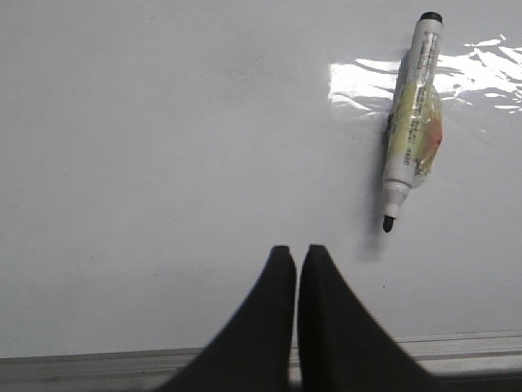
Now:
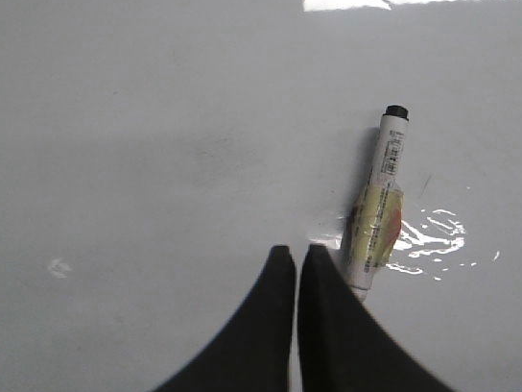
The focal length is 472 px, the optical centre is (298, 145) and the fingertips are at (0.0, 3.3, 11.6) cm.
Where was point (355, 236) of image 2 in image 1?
[393, 133]
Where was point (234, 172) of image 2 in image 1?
[265, 87]
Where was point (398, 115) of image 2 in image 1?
[432, 18]
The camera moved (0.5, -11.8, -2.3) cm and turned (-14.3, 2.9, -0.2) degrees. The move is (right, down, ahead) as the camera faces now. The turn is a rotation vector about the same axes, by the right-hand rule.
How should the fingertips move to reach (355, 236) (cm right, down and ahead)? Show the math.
Match in image 1: (393, 133)
Lens distortion: small
Corrected for the turn = (393, 133) rotated by (14.3, -2.9, 0.2) degrees = (372, 13)
Disparity in y = 13 - 236 = -223 px
Pixels from centre = 13 - 145 = -132 px
Depth = (focal length * move down - pixels from centre * move ahead) / disparity = (472 * (-11.8) - (-132) * (-2.3)) / (-223) = (-5569.6 - 303.6) / (-223) = -5873.2 / (-223) = 26.3 cm
Right of the camera = (x - centre x) * depth / focal length = (355 - 298) * 26.3 / 472 = 3.2 cm
Down from the camera = (y - centre y) * depth / focal length = (236 - 145) * 26.3 / 472 = 5.1 cm
From the fingertips = (right, down, depth) - fingertips = (3.2, 5.1, 26.3) - (0.0, 3.3, 11.6) = (3.2, 1.8, 14.7) cm
Between the fingers? no
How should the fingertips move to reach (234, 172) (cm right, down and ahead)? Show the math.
Match in image 1: (265, 87)
Lens distortion: small
Corrected for the turn = (265, 87) rotated by (14.3, -2.9, 0.2) degrees = (238, -40)
Disparity in y = -40 - 172 = -212 px
Pixels from centre = -40 - 145 = -185 px
Depth = (focal length * move down - pixels from centre * move ahead) / disparity = (472 * (-11.8) - (-185) * (-2.3)) / (-212) = (-5569.6 - 425.5) / (-212) = -5995.1 / (-212) = 28.3 cm
Right of the camera = (x - centre x) * depth / focal length = (234 - 298) * 28.3 / 472 = -3.8 cm
Down from the camera = (y - centre y) * depth / focal length = (172 - 145) * 28.3 / 472 = 1.6 cm
From the fingertips = (right, down, depth) - fingertips = (-3.8, 1.6, 28.3) - (0.0, 3.3, 11.6) = (-3.8, -1.7, 16.7) cm
Between the fingers? no
